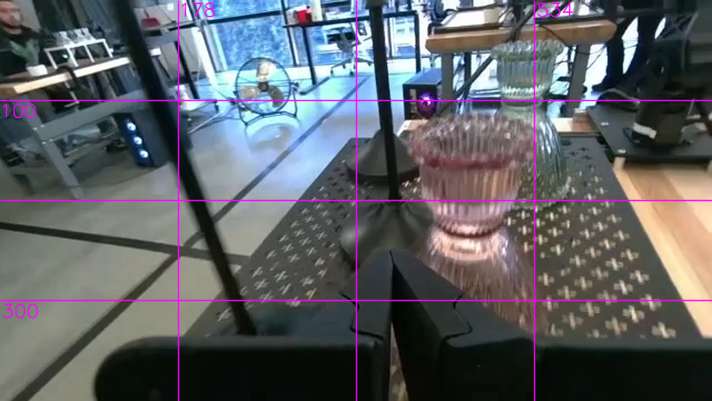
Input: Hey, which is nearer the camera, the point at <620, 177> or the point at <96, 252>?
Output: point at <620, 177>
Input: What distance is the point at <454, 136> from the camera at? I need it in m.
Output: 0.12
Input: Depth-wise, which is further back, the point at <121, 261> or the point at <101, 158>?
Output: point at <101, 158>
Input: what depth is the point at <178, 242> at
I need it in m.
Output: 2.04
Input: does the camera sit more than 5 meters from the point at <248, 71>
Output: No
